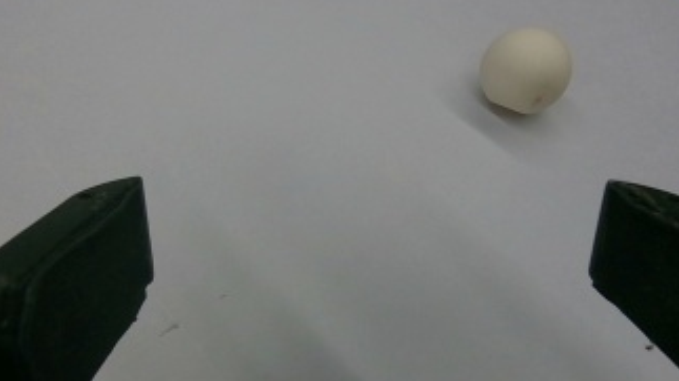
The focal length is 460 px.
[request] How far from the camera would you say the white ball is in millimeters? Leave out the unit.
[reply] 198
[request] is the white ball thinner than 20mm across
Yes or no?
[reply] No.
